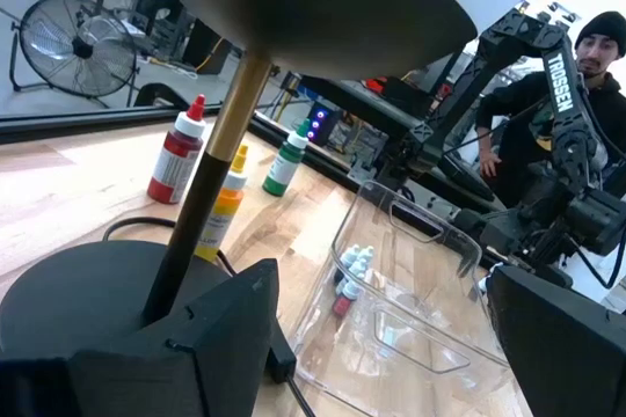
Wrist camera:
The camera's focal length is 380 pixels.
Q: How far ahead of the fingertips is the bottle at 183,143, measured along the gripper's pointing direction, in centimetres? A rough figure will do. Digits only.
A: 30
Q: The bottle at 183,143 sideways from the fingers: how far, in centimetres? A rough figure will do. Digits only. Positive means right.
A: -19
